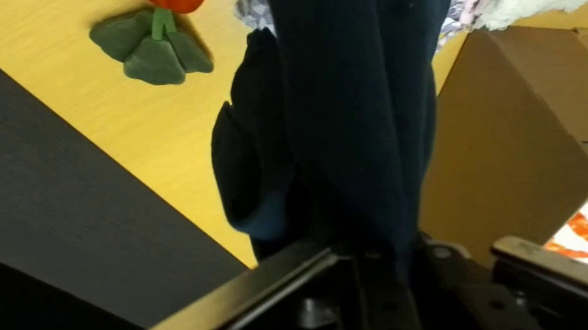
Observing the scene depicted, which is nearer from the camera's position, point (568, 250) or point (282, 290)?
point (282, 290)

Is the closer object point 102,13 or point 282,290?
point 282,290

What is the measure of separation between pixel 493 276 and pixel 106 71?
51.9 centimetres

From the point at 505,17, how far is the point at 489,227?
23.7 cm

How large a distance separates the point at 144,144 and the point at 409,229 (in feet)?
1.80

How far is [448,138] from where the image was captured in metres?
0.61

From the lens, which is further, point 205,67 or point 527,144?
point 205,67

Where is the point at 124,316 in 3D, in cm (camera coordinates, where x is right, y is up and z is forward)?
(-92.9, -83.1, 254.4)

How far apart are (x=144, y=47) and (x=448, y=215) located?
42.2 cm

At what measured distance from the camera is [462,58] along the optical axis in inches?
22.93

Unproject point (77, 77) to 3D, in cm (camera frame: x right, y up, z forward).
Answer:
(-24.7, 10.0, 54.5)

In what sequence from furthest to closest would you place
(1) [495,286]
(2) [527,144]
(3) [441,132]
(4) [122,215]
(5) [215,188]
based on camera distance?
1. (4) [122,215]
2. (5) [215,188]
3. (3) [441,132]
4. (2) [527,144]
5. (1) [495,286]

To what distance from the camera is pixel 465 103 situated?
573 mm

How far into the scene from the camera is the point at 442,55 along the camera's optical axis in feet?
1.93

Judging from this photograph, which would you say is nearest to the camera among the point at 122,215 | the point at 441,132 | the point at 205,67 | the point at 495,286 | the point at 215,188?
the point at 495,286

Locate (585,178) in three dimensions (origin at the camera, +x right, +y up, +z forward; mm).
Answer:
(251, -12, 399)

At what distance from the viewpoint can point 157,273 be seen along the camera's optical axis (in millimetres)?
2275

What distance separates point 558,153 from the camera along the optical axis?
42.9cm

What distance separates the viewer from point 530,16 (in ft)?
1.82

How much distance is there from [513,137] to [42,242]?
200.2cm

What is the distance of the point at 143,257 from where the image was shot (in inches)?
84.68

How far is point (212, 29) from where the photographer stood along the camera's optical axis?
1.726ft

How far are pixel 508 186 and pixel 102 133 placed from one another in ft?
1.62
